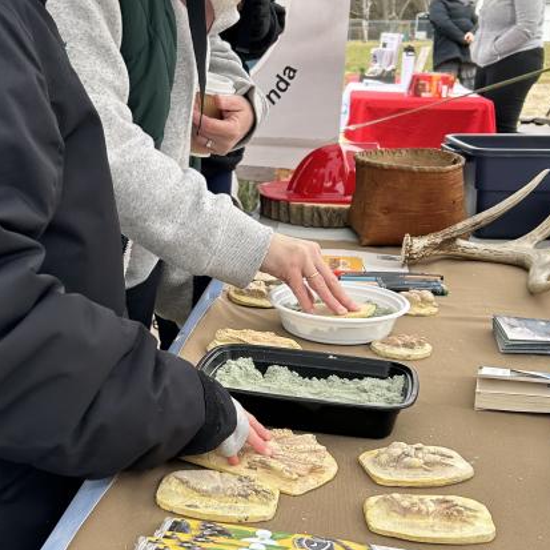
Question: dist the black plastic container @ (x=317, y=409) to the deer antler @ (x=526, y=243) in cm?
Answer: approx. 82.6 centimetres

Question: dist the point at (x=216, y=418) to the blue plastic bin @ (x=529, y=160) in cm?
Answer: approx. 116.4 centimetres

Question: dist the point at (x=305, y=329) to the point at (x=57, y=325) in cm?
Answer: approx. 60.8 centimetres

